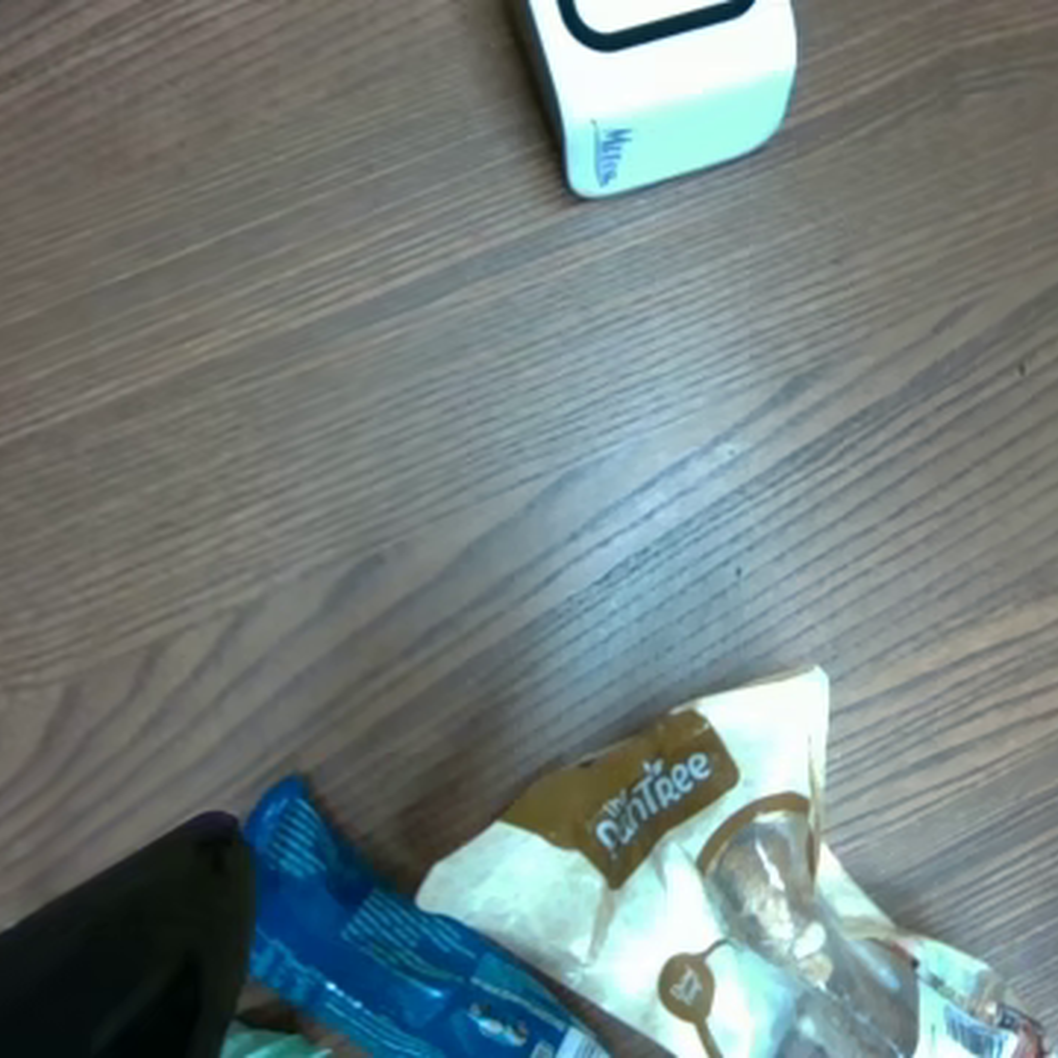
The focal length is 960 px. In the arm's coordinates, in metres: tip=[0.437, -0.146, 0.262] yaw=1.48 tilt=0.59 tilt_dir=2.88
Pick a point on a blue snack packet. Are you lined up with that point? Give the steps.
Blue snack packet: at (371, 965)
Where the gripper would land: (571, 711)
Error right in the image ≈ -0.064 m
Error up in the image ≈ -0.079 m
Image right, in the arm's axes = (cos(yaw), sin(yaw)) = (cos(1.48), sin(1.48)) = (0.091, 0.996)
Image up, in the arm's axes = (-sin(yaw), cos(yaw)) = (-0.996, 0.091)
Move = error right × image right + error up × image up = -0.064 × (0.091, 0.996) + (-0.079) × (-0.996, 0.091) = (0.073, -0.071) m
Target = tip + move = (0.437, -0.146) + (0.073, -0.071) = (0.510, -0.217) m
Length of the move = √(0.073² + (-0.071)²) = 0.102 m
Lined up (within 0.02 m)? 0.102 ≥ 0.02, so no
